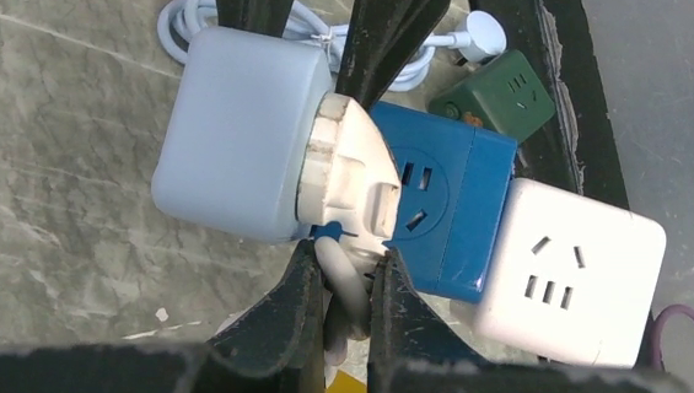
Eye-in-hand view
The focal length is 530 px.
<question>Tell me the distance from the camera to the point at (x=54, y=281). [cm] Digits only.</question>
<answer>29.1</answer>
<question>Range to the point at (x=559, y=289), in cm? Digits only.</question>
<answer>17.3</answer>
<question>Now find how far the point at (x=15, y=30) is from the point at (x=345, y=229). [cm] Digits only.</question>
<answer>27.0</answer>
